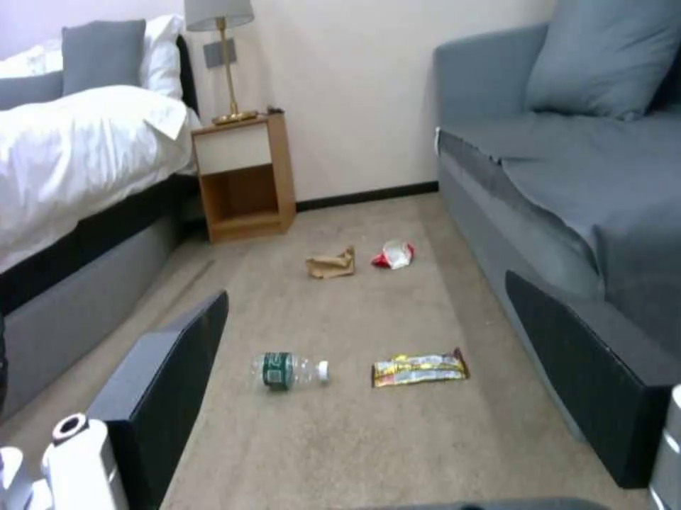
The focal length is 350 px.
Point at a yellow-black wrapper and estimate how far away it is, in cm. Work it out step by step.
Pixel: (419, 367)
Endpoints: (372, 372), (465, 363)
Apparent size = √((465 - 372)² + (372 - 363)²) = 93 px
True size ≈ 20.6 cm
Distance from the camera = focal length × true size / apparent size = 350 × 20.6 / 93 = 77.5 cm
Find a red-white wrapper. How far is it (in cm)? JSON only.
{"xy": [395, 253], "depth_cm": 126.3}
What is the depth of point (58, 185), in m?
0.95
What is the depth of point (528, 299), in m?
0.12
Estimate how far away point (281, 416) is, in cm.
73.4
